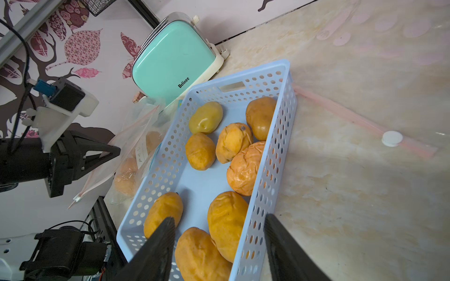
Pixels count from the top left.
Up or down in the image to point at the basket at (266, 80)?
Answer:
Up, in its own frame.
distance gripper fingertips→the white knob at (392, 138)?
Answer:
Around 22.7 cm to the white knob at (392, 138).
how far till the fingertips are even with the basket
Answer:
That'd be 21.5 cm.
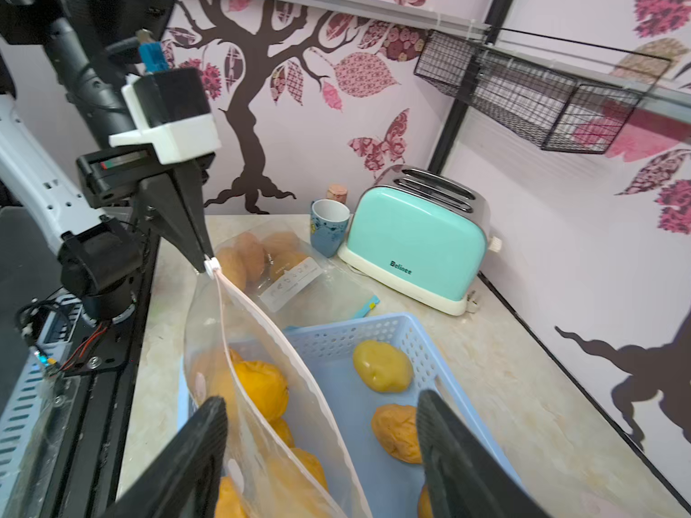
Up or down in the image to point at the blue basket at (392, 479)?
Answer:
Down, in its own frame.
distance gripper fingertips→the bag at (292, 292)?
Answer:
Around 43.8 cm to the bag at (292, 292).
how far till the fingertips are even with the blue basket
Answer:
That'd be 15.0 cm.
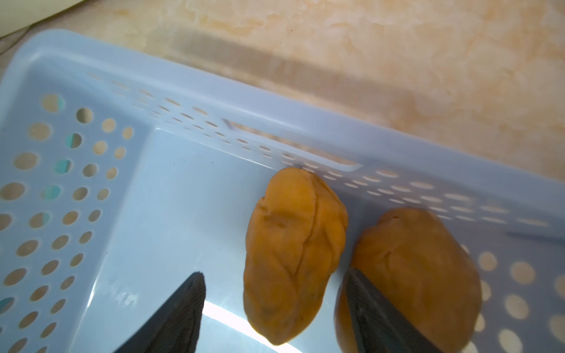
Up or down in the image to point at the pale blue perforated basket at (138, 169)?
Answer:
Up, in its own frame.
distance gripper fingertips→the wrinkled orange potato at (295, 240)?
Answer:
Around 2.0 cm to the wrinkled orange potato at (295, 240).
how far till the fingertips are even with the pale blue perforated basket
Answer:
That'd be 7.5 cm.
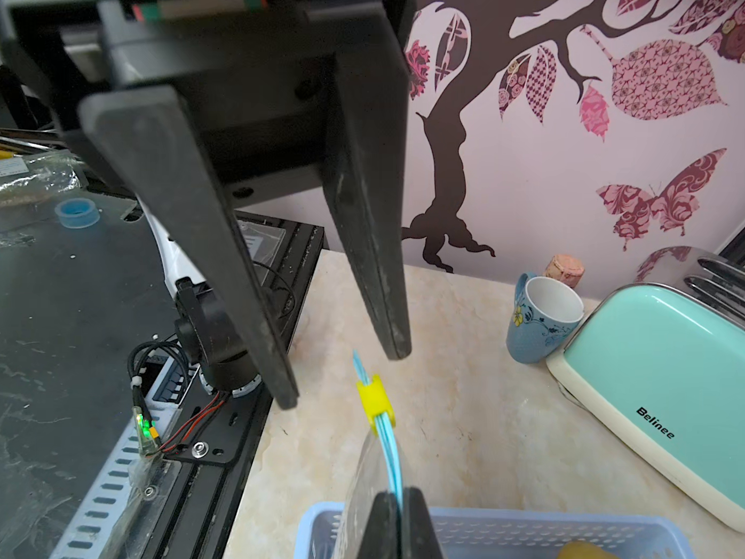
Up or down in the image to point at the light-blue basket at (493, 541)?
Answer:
Down, in its own frame.
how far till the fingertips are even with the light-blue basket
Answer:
That'd be 15.1 cm.
